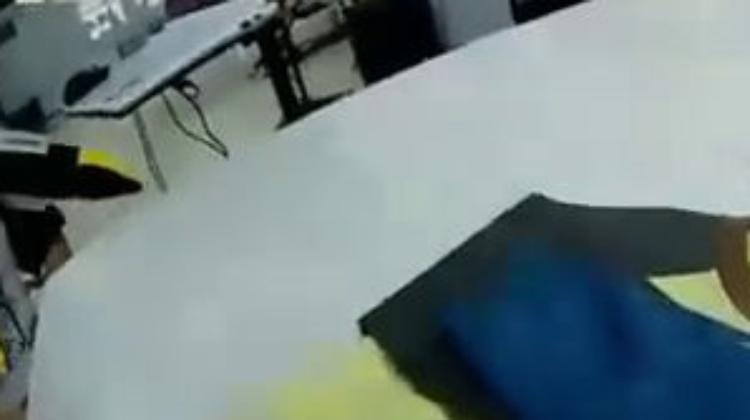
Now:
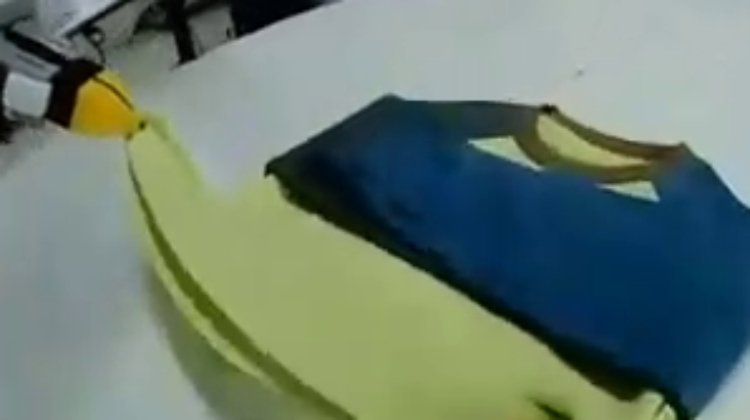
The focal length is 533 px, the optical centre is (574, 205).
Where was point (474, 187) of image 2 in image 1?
[669, 369]
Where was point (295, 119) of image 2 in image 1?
[405, 227]
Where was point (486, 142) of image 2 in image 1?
[677, 283]
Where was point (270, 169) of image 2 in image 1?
[367, 328]
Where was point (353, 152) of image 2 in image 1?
[490, 301]
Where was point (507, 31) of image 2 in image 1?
[673, 88]
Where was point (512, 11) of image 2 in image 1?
[673, 59]
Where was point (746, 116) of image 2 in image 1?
out of view
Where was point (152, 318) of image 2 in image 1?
out of view
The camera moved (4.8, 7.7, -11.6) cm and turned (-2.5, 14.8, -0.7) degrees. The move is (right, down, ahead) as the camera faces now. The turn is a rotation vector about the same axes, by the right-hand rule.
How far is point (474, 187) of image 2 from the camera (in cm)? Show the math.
Match in image 1: (669, 369)
Lens distortion: too large to triangulate
Depth ≈ 34.4 cm
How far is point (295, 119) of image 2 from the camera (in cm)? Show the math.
Match in image 1: (405, 227)
Lens distortion: too large to triangulate
Depth ≈ 43.1 cm
